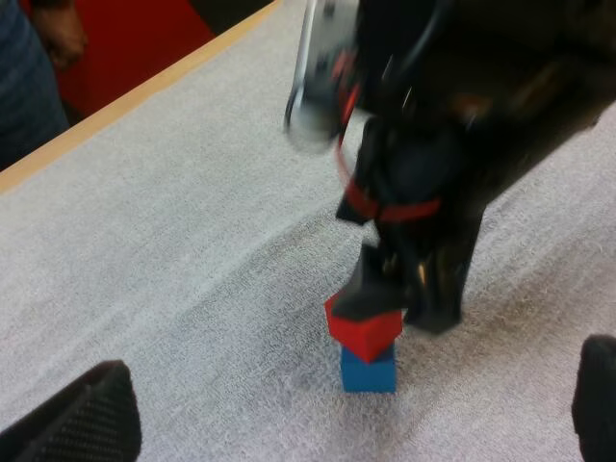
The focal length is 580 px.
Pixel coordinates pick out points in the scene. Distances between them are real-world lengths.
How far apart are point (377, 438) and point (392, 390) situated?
0.037 metres

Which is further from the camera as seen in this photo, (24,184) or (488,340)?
(24,184)

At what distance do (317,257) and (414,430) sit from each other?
0.601 ft

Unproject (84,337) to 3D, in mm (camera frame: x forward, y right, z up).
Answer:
(516, -206, -84)

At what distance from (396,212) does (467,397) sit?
22.1 centimetres

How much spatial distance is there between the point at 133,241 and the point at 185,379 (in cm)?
17.6

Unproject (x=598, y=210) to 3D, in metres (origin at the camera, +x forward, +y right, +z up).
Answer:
(0.537, 0.252, 0.028)

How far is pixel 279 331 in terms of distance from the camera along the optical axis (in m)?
0.494

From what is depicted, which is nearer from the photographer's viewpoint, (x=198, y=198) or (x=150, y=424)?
(x=150, y=424)

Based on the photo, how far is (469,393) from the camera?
1.435 feet

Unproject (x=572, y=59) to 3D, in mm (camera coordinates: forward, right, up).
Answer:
(206, 88, 63)

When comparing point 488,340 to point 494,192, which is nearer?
point 494,192

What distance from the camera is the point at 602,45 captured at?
20.4cm

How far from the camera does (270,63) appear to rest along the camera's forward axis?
0.770 metres

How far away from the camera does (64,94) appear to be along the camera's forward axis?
3.402 feet

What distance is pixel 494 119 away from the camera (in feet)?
0.751

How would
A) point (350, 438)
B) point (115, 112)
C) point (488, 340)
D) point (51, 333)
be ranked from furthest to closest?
1. point (115, 112)
2. point (51, 333)
3. point (488, 340)
4. point (350, 438)

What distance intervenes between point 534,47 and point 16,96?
0.708 m

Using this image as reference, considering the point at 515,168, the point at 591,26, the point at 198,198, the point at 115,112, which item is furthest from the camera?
the point at 115,112

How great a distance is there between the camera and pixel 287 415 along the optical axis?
0.444m

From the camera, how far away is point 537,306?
1.569ft

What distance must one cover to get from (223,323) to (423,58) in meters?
0.356

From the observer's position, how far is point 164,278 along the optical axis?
54.9 centimetres
